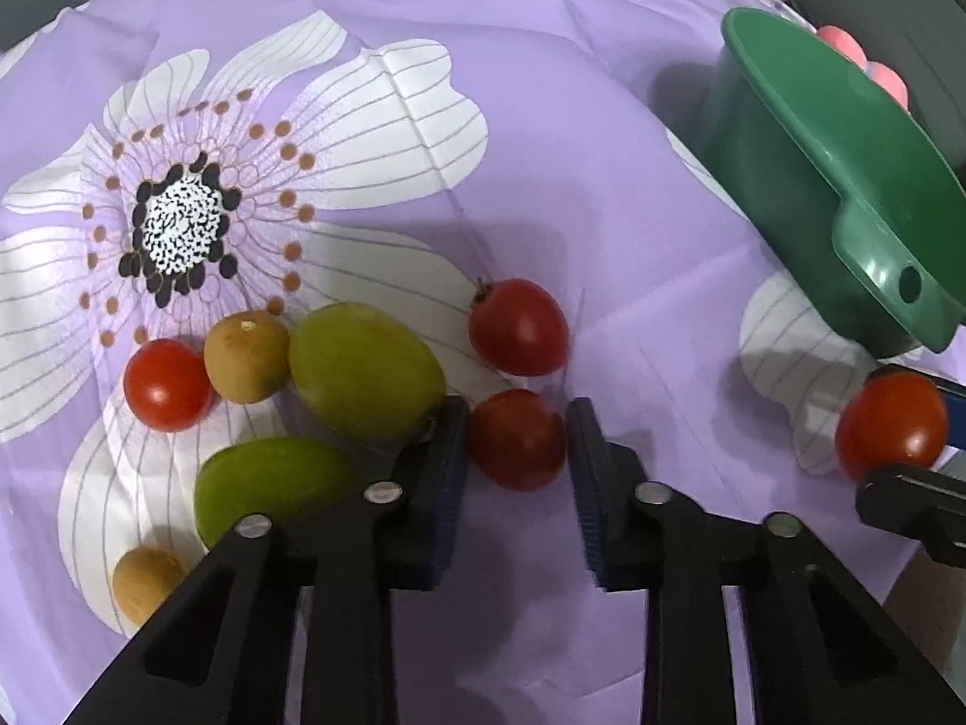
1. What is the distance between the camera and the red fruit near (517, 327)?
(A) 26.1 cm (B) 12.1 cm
B
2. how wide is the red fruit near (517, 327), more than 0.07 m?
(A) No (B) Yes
A
